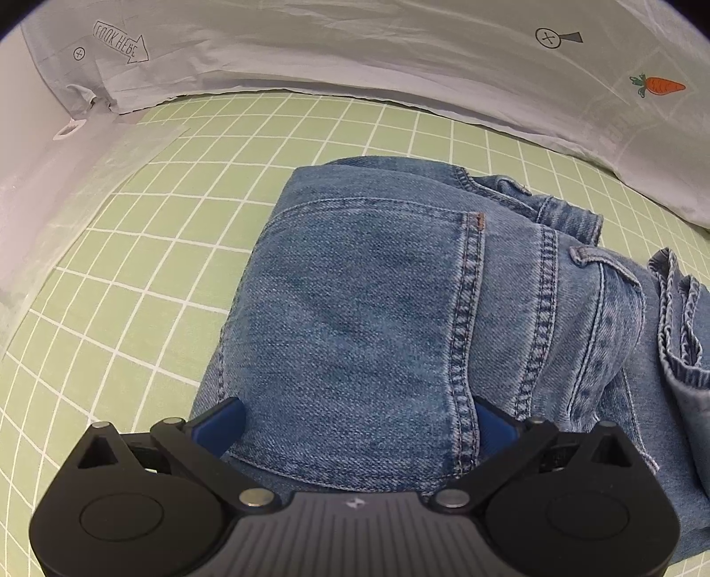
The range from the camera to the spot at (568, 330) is 129 millimetres.
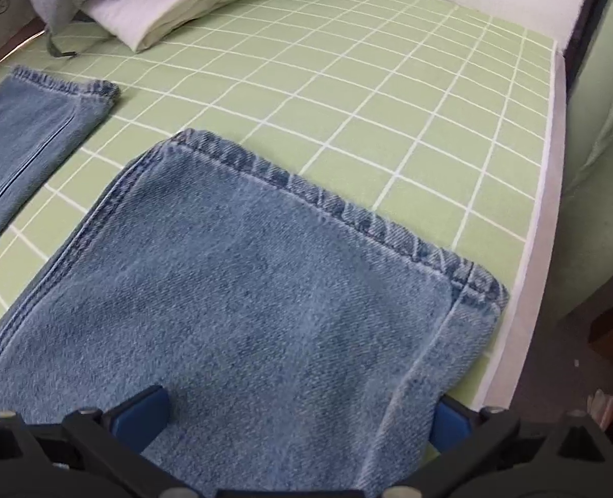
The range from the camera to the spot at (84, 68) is 315 millimetres.
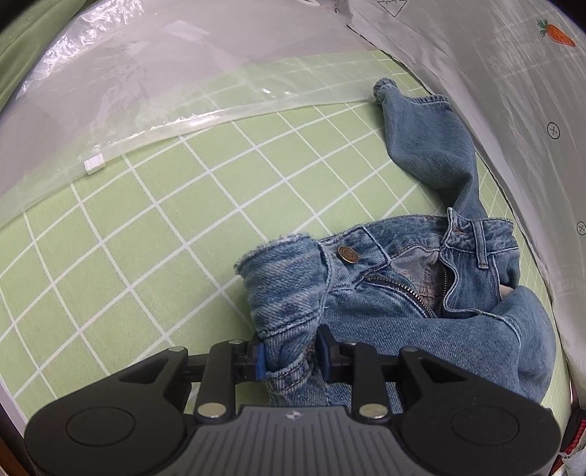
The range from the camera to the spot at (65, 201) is 143 millimetres.
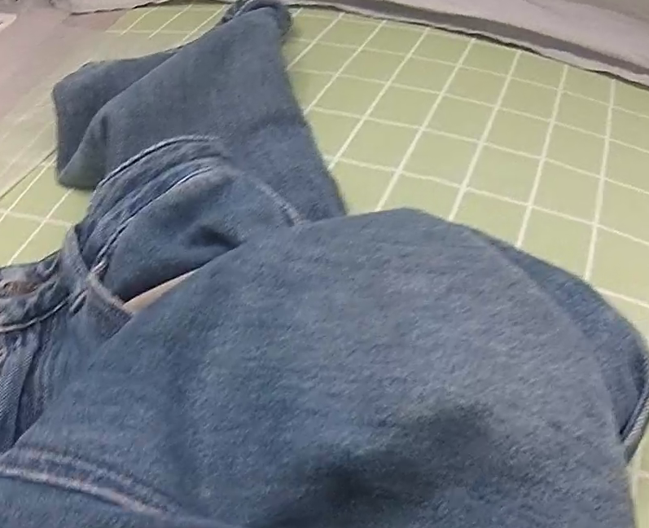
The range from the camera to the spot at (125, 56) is 487 millimetres.
